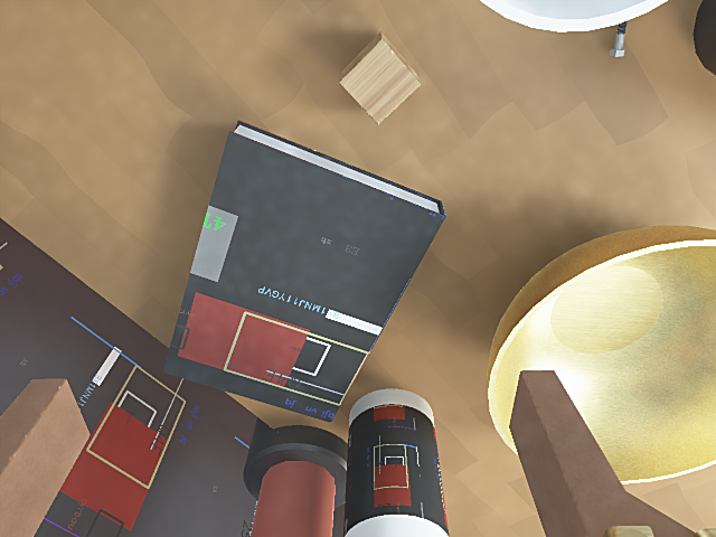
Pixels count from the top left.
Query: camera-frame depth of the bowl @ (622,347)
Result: 33.7 cm
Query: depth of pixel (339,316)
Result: 30.8 cm
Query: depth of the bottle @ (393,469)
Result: 30.9 cm
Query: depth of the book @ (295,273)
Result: 29.3 cm
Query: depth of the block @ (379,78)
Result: 22.9 cm
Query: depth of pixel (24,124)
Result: 27.1 cm
